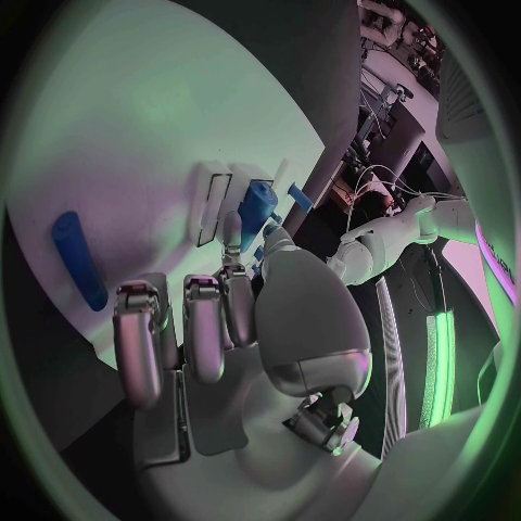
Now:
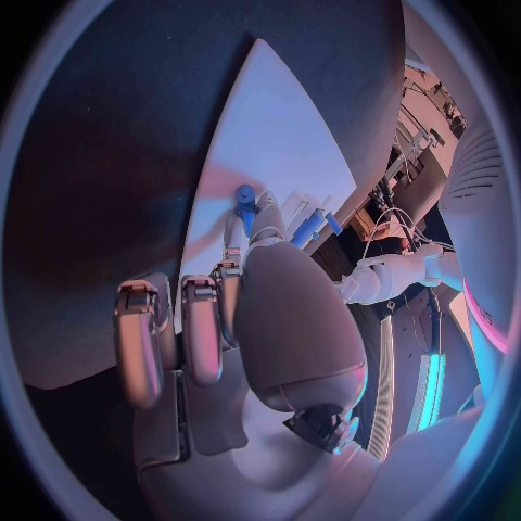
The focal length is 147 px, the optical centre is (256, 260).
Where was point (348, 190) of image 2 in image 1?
[316, 153]
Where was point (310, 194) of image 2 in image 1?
[243, 162]
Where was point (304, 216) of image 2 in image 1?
[235, 199]
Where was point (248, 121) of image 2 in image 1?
out of view
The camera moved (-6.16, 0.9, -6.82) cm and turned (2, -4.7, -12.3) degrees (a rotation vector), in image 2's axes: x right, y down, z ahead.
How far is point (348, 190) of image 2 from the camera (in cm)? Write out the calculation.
Same point in image 1: (316, 153)
Lens distortion: too large to triangulate
Estimated depth: about 28.6 cm
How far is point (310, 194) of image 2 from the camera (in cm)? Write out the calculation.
Same point in image 1: (243, 162)
Lens distortion: too large to triangulate
Estimated depth: about 18.5 cm
